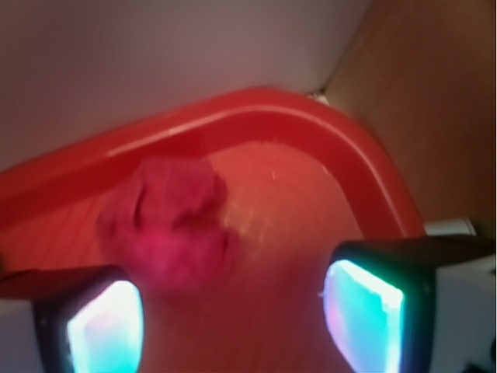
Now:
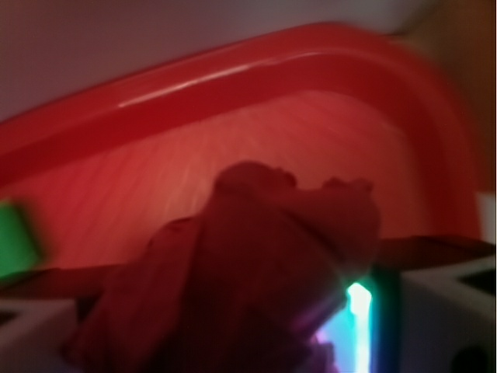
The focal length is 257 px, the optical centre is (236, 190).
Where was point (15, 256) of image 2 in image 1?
out of view
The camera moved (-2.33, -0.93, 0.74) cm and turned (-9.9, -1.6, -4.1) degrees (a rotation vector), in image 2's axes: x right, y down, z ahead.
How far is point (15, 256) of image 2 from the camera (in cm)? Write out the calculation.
Match in image 1: out of view, so can't triangulate
Estimated depth ≈ 9.3 cm
